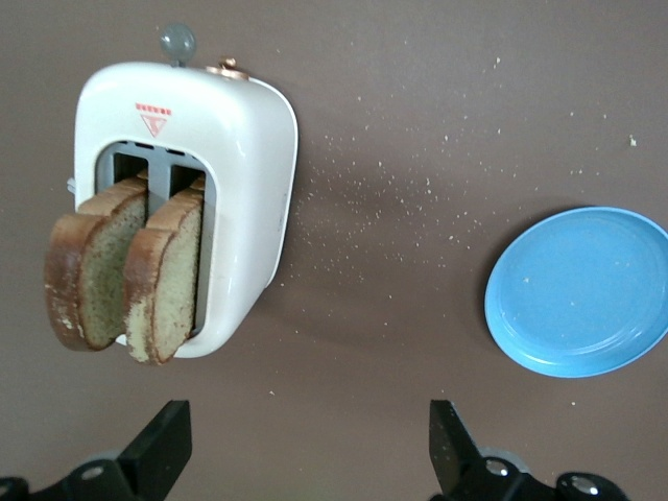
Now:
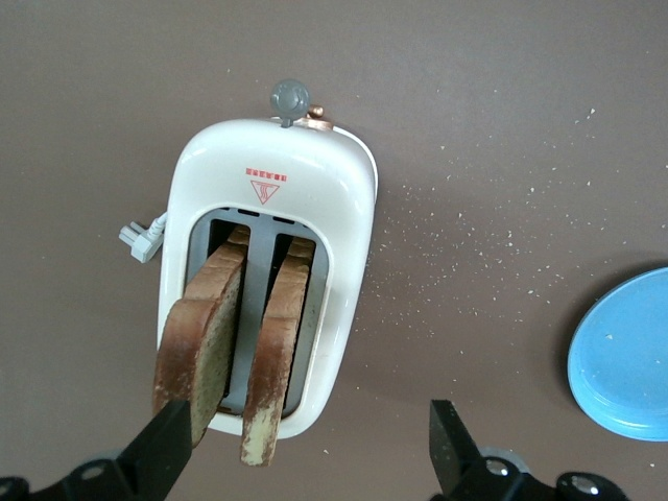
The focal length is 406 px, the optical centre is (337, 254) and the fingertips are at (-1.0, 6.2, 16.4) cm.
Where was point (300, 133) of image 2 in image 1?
[186, 72]
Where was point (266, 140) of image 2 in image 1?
[152, 78]
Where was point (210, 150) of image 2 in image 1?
[103, 87]
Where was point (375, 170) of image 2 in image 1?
[293, 119]
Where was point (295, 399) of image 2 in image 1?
[202, 318]
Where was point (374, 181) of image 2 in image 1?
[289, 127]
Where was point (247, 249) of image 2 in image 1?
[148, 181]
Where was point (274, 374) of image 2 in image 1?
[144, 273]
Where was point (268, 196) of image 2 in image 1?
[158, 130]
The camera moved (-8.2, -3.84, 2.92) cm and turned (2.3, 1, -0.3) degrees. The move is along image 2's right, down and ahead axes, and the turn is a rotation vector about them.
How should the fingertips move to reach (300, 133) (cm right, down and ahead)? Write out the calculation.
Same point in image 1: (186, 72)
Lens distortion: small
With the camera's turn undone = (186, 72) rotated by (-2.3, -1, 0.3) degrees = (181, 89)
Parallax in x = 181 - 300 = -119 px
Pixels from centre = 181 - 337 = -156 px
Depth = (focal length * move right - pixels from centre * move ahead) / parallax = (406 * (-8.2) - (-156) * 2.92) / (-119) = (-3329.2 - (-455.52)) / (-119) = -2873.68 / (-119) = 24.1 cm
Right of the camera = (x - centre x) * depth / focal length = (300 - 337) * 24.1 / 406 = -2.2 cm
Down from the camera = (y - centre y) * depth / focal length = (133 - 254) * 24.1 / 406 = -7.2 cm
From the fingertips = (right, down, depth) - fingertips = (-2.2, -7.2, 24.1) - (-1.0, 6.2, 16.4) = (-1.2, -13.4, 7.7) cm
Is that point where the fingertips would close? no
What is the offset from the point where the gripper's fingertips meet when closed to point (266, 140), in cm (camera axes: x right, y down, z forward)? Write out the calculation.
Same point in image 1: (152, 78)
Lens distortion: small
With the camera's turn undone = (152, 78) rotated by (-2.3, -1, 0.3) degrees = (147, 95)
Parallax in x = 147 - 266 = -119 px
Pixels from centre = 147 - 337 = -190 px
Depth = (focal length * move right - pixels from centre * move ahead) / parallax = (406 * (-8.2) - (-190) * 2.92) / (-119) = (-3329.2 - (-554.8)) / (-119) = -2774.4 / (-119) = 23.3 cm
Right of the camera = (x - centre x) * depth / focal length = (266 - 337) * 23.3 / 406 = -4.1 cm
Down from the camera = (y - centre y) * depth / focal length = (140 - 254) * 23.3 / 406 = -6.5 cm
From the fingertips = (right, down, depth) - fingertips = (-4.1, -6.5, 23.3) - (-1.0, 6.2, 16.4) = (-3.1, -12.7, 6.9) cm
Is that point where the fingertips would close? no
